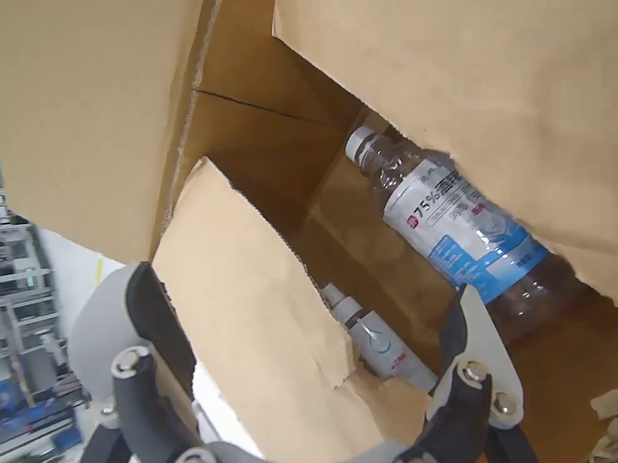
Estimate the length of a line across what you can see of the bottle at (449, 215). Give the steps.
True size ≈ 18.3 cm
Edge pixels: (361, 126), (550, 317)
Size in pixels = sqrt((550 - 361)^2 + (317 - 126)^2) = 269 px
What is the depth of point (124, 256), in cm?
23.3
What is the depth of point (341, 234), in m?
0.30
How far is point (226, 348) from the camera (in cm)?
19.7
